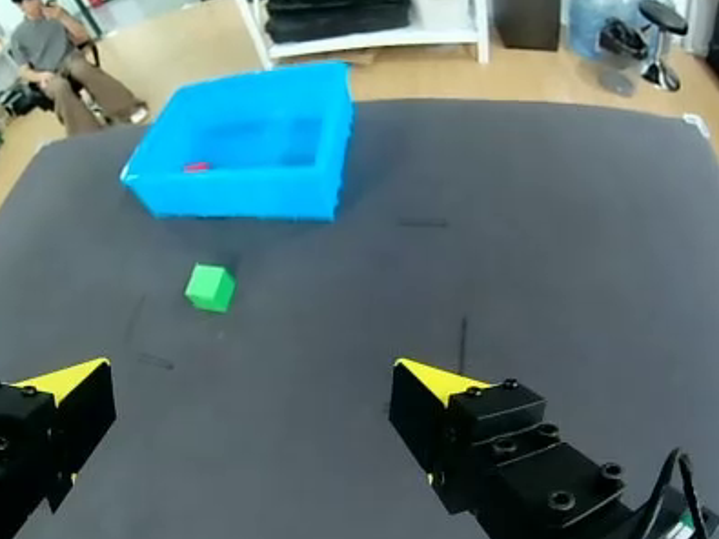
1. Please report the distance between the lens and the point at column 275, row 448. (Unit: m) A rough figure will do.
About 0.26 m.
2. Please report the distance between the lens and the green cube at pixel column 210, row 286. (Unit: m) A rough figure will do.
About 0.31 m.
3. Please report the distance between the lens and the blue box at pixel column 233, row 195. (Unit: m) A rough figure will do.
About 0.34 m.
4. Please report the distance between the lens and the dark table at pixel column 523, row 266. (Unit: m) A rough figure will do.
About 0.31 m.
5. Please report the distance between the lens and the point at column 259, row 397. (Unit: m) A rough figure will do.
About 0.29 m.
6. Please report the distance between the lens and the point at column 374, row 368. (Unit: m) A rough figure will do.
About 0.29 m.
